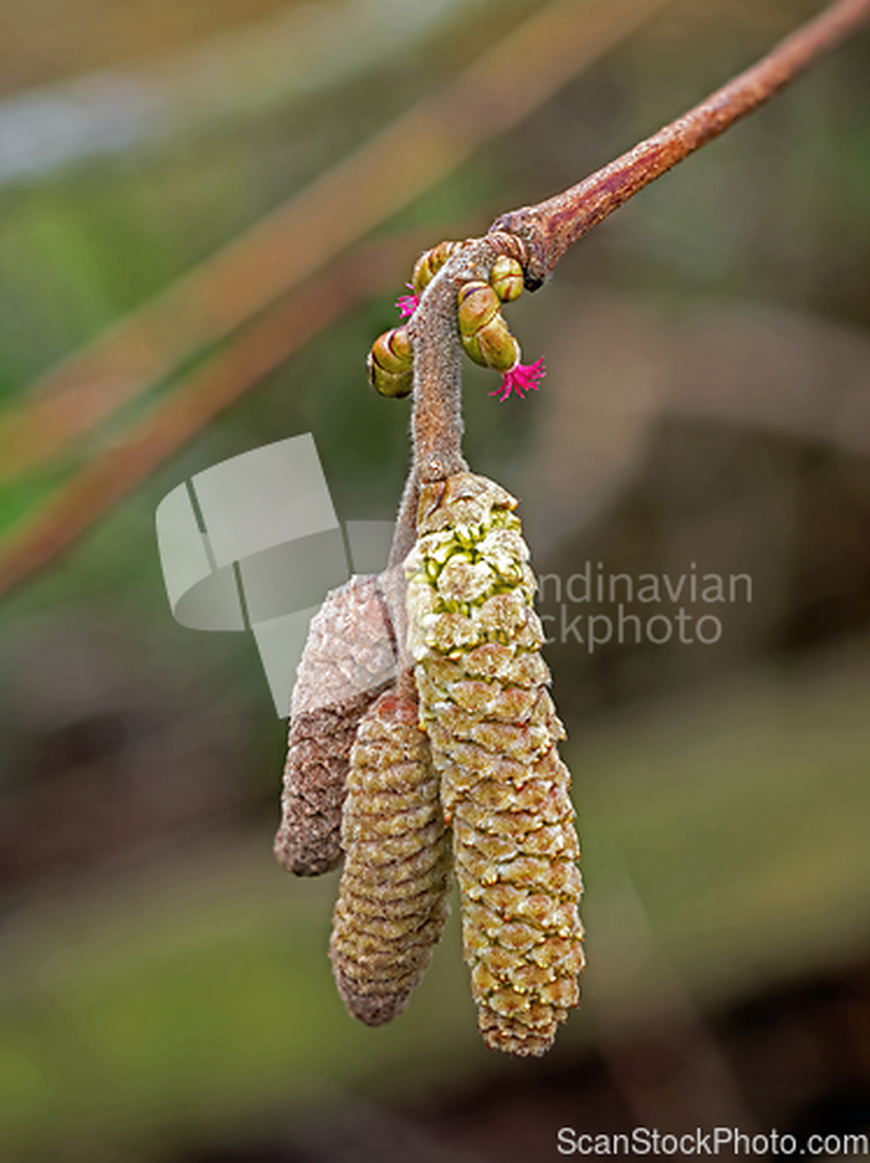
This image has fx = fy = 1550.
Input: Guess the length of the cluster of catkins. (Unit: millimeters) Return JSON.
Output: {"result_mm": 48}
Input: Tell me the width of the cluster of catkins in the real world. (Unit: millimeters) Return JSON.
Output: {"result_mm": 17}
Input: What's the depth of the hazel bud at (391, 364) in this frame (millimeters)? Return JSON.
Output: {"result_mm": 95}
